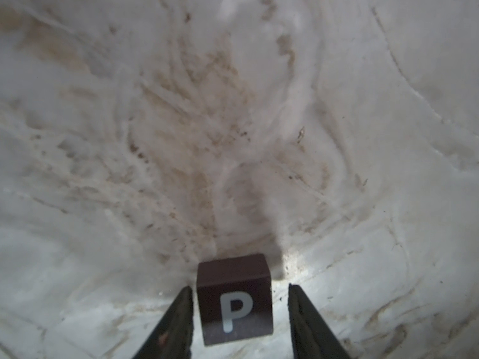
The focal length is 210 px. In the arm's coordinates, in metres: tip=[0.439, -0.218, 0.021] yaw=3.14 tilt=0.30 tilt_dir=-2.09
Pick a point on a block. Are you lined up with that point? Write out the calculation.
Block: at (233, 281)
Going straight down, the gripper lands at: (244, 297)
Error right in the picture ~ -0.005 m
Error up in the picture ~ 0.013 m
Picture right, in the arm's axes = (cos(yaw), sin(yaw)) = (cos(3.14), sin(3.14)) = (-1.000, 0.002)
Picture up, in the arm's axes = (-sin(yaw), cos(yaw)) = (-0.002, -1.000)
Move = error right * picture right + error up * picture up = -0.005 * (-1.000, 0.002) + 0.013 * (-0.002, -1.000) = (0.005, -0.013) m
Goal = tip + move = (0.439, -0.218) + (0.005, -0.013) = (0.444, -0.231) m
Length of the move = sqrt(0.005**2 + (-0.013)**2) = 0.014 m
Lined up (within 0.02 m)? 0.014 < 0.02, so yes
